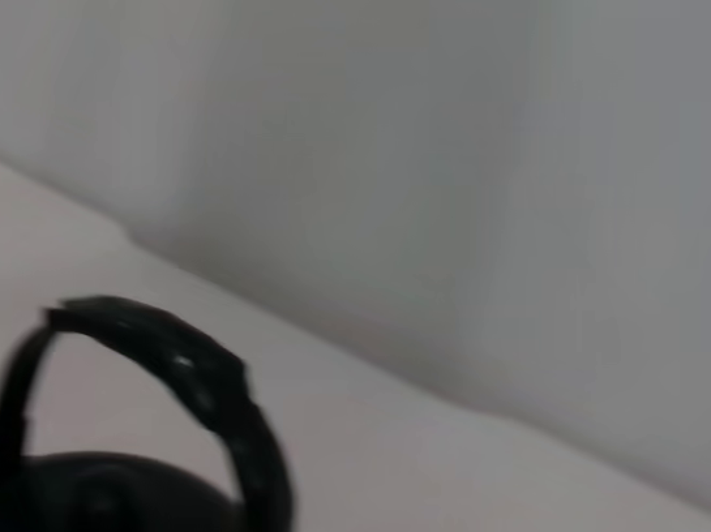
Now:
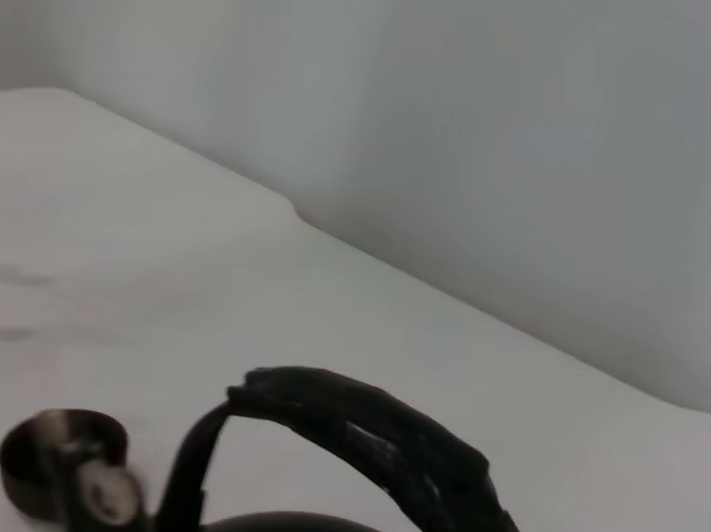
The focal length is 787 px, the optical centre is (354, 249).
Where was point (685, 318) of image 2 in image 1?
[464, 336]
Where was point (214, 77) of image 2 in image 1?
[47, 104]
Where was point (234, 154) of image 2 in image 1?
[62, 180]
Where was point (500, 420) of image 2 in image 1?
[300, 419]
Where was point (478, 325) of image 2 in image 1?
[289, 341]
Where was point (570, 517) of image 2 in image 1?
[353, 495]
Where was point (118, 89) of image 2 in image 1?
out of view
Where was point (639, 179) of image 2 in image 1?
[430, 215]
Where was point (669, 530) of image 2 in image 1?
[436, 505]
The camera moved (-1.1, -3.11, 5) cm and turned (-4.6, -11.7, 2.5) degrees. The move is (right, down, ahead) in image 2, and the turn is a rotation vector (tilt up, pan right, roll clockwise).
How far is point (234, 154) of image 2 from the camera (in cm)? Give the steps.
In image 1: (62, 180)
Lens distortion: small
With the camera's turn undone = (62, 180) rotated by (4.6, 11.7, -2.5) degrees = (228, 130)
Parallax in y = 130 - 154 = -24 px
Pixels from centre = 130 - 249 = -119 px
Depth = (focal length · move down - pixels from centre · move ahead) / parallax = (787 · (-3.11) - (-119) · 5) / (-24) = (-2447.57 - (-595)) / (-24) = -1852.57 / (-24) = 77.2 cm
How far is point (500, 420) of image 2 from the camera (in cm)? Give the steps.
In image 1: (300, 419)
Lens distortion: small
With the camera's turn undone = (300, 419) rotated by (4.6, 11.7, -2.5) degrees = (467, 353)
Parallax in y = 353 - 420 = -67 px
Pixels from centre = 353 - 249 = 104 px
Depth = (focal length · move down - pixels from centre · move ahead) / parallax = (787 · (-3.11) - 104 · 5) / (-67) = (-2447.57 - 520) / (-67) = -2967.57 / (-67) = 44.3 cm
